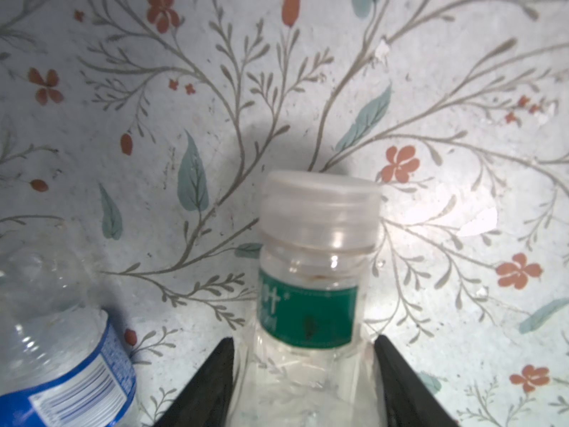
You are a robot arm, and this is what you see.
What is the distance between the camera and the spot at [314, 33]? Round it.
9 cm.
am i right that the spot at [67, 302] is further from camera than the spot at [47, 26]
Yes.
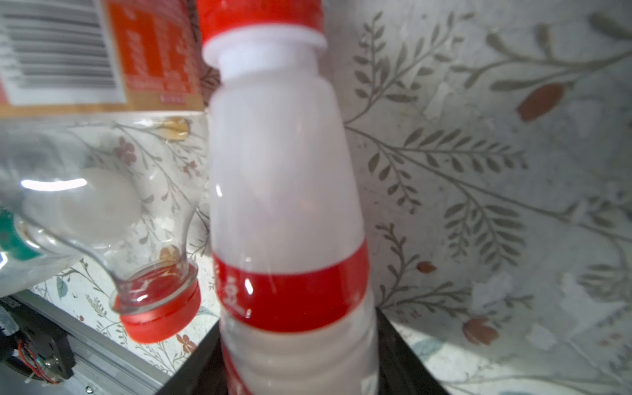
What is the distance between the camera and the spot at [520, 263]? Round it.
8 cm.
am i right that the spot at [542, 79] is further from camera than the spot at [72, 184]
No.
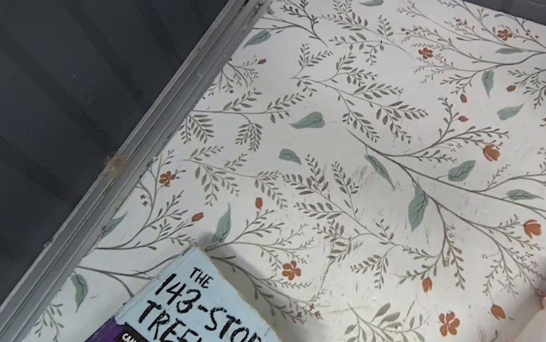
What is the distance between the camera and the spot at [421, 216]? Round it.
32 cm.
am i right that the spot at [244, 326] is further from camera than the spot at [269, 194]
No.
